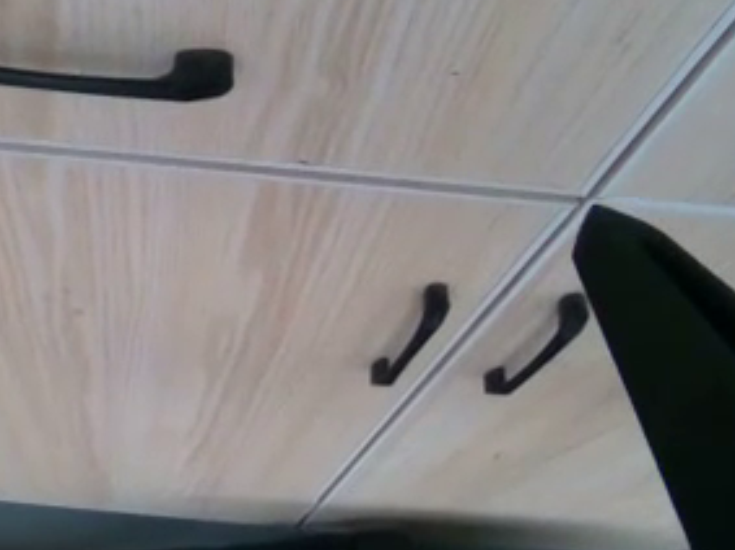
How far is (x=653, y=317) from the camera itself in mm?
121

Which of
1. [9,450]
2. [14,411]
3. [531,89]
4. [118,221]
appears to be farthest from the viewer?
[9,450]

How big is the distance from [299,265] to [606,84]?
16.9cm

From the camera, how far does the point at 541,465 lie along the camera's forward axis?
2.431 ft

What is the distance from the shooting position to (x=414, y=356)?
0.499 metres

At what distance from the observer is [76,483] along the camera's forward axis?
0.815 meters

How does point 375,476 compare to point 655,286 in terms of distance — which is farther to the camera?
point 375,476

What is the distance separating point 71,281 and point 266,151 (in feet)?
0.514

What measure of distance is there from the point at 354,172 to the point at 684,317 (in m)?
0.256

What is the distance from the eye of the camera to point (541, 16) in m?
0.291

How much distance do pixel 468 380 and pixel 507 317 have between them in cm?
9.6

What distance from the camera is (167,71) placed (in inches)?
11.82

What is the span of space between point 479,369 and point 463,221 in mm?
174

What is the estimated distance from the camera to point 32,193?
36.5 cm

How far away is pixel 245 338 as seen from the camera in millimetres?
507

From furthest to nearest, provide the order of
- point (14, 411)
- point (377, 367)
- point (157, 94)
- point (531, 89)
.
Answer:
point (14, 411), point (377, 367), point (531, 89), point (157, 94)

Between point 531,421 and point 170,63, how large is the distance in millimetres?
431

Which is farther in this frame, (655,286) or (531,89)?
(531,89)

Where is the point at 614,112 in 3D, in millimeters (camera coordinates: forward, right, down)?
(336, 87, -59)

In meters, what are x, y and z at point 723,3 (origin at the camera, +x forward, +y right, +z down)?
(0.291, 0.106, -0.084)

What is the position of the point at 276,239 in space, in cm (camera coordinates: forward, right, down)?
(40.8, -4.4, -1.7)

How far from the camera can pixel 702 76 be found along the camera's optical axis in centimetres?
32.1
